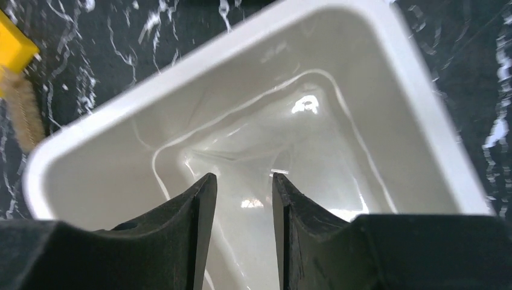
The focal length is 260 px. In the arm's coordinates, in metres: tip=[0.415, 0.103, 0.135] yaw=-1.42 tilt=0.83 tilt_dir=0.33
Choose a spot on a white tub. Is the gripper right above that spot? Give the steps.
White tub: at (301, 99)
Spot straight below the gripper: (269, 157)
Gap right in the image ≈ 0.033 m
Gap up in the image ≈ 0.057 m
Image right, in the arm's axes = (cos(yaw), sin(yaw)) = (cos(-1.42), sin(-1.42)) = (0.150, -0.989)
Image up, in the arm's axes = (-sin(yaw), cos(yaw)) = (0.989, 0.150)
Move = gap right × image right + gap up × image up = 0.033 × (0.150, -0.989) + 0.057 × (0.989, 0.150) = (0.061, -0.024) m
New position = tip + move = (0.415, 0.103) + (0.061, -0.024) = (0.476, 0.079) m
Length of the move = √(0.061² + (-0.024)²) = 0.066 m
Lined up (within 0.02 m)? 0.066 ≥ 0.02, so no
